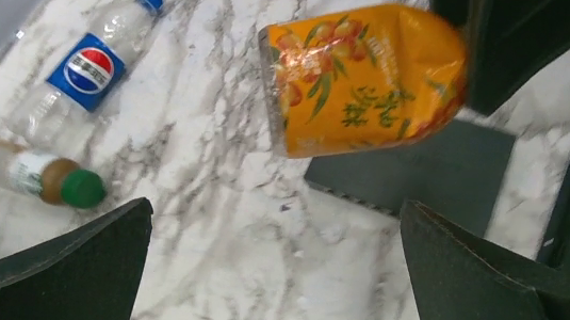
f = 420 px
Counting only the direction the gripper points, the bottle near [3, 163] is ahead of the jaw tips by 19.9 cm.
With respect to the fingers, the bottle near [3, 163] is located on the left.
